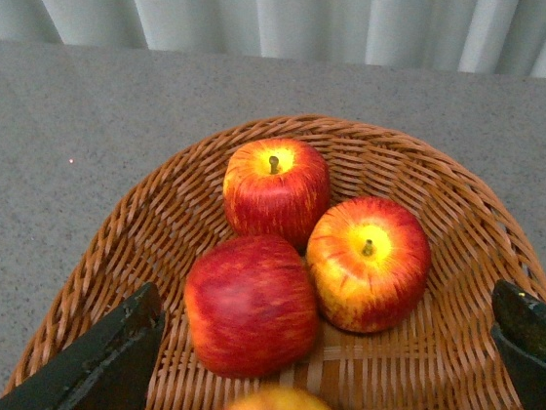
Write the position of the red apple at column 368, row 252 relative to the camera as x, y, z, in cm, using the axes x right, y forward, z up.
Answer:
(4.2, 19.7, -2.4)
